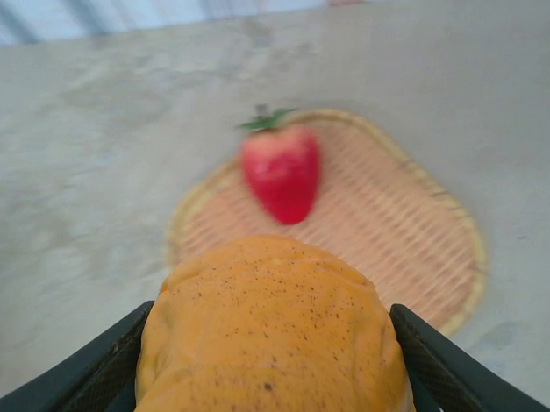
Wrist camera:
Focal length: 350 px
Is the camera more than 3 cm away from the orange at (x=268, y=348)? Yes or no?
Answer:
yes
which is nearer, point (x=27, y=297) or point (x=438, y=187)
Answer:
point (x=438, y=187)
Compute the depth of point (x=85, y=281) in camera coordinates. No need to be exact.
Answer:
29 cm
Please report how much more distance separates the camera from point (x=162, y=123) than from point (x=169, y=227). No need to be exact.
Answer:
6 cm
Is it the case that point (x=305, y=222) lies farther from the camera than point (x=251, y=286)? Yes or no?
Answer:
yes
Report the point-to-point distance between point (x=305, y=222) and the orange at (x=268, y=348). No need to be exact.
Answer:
21 cm
